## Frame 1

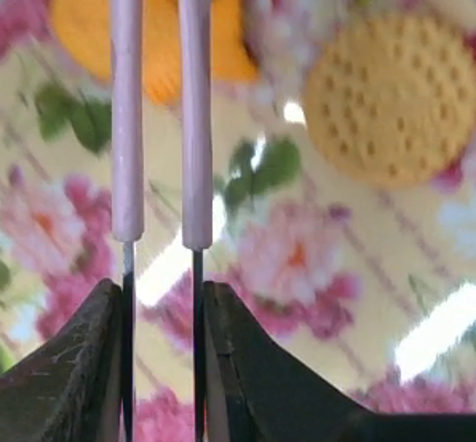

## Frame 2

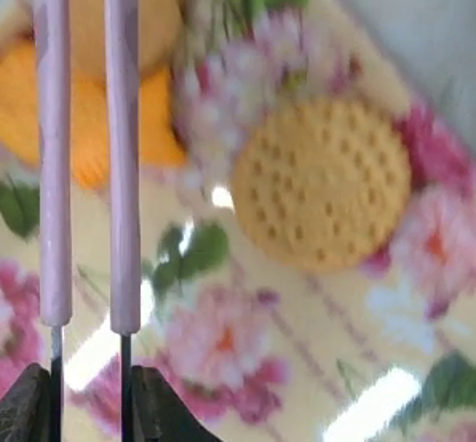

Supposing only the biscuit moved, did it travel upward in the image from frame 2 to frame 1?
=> yes
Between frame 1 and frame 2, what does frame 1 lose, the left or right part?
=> right
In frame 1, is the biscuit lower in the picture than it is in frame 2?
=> no
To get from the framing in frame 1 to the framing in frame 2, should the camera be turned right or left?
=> right
